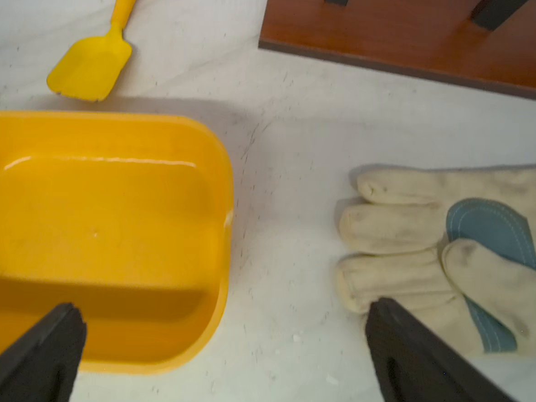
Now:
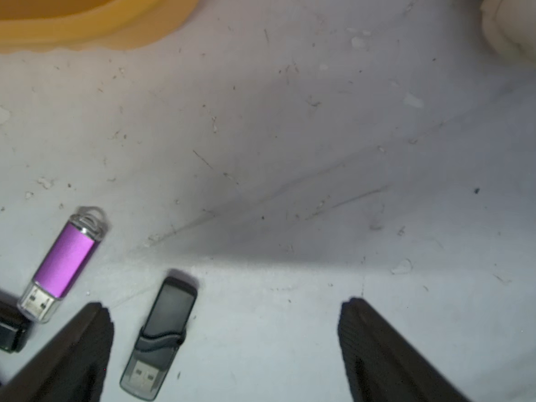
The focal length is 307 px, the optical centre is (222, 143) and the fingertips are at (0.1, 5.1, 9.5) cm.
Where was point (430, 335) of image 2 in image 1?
out of view
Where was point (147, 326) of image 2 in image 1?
out of view
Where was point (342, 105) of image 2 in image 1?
[289, 380]
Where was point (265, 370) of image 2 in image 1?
out of view
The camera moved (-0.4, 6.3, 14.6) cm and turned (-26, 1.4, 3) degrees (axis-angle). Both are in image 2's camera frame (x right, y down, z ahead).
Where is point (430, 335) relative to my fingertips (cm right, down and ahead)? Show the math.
Match in image 1: out of view, so can't triangulate
Depth by eye ≈ 14.7 cm
Right of the camera ≈ 10.0 cm
Down from the camera ≈ 8.6 cm
From the fingertips = (right, down, depth) − fingertips = (10.0, 8.6, 14.7) − (0.1, 5.1, 9.5) = (9.9, 3.5, 5.2) cm
Would closing now pinch that exact spot? no
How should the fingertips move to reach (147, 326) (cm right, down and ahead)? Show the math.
Match in image 1: out of view, so can't triangulate
Depth by eye ≈ 14.5 cm
Right of the camera ≈ -3.5 cm
Down from the camera ≈ 8.1 cm
From the fingertips = (right, down, depth) − fingertips = (-3.5, 8.1, 14.5) − (0.1, 5.1, 9.5) = (-3.6, 3.0, 5.0) cm
Would closing now pinch that exact spot? no
